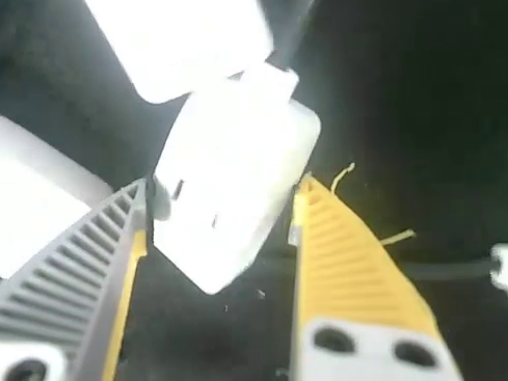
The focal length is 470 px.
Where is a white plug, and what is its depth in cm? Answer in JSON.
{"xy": [241, 140], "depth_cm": 11.8}
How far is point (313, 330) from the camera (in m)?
0.077
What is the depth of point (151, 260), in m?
0.147
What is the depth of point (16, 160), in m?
0.115
